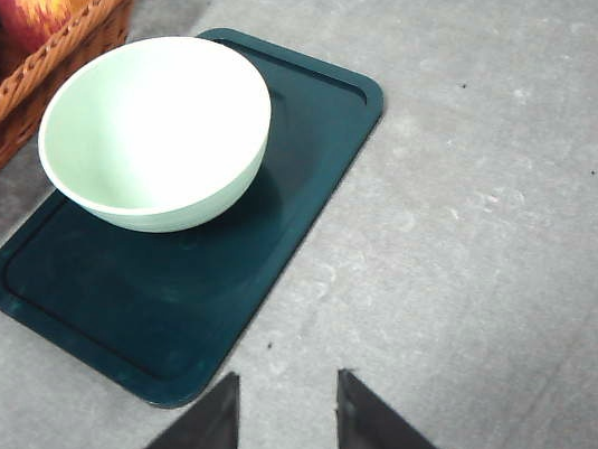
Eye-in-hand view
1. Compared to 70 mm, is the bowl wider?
yes
